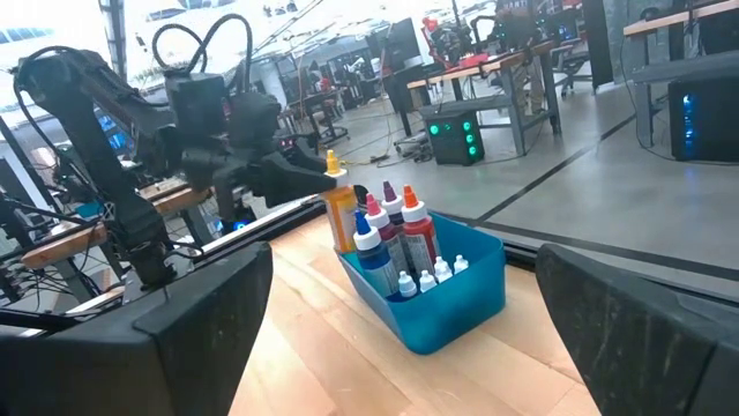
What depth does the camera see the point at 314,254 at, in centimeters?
63.9 centimeters

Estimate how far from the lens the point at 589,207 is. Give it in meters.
2.044 meters

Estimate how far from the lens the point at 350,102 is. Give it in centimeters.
437.9 centimeters

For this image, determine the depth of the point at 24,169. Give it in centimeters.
180.9 centimeters

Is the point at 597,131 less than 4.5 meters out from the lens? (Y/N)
Y

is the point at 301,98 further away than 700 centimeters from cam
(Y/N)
N

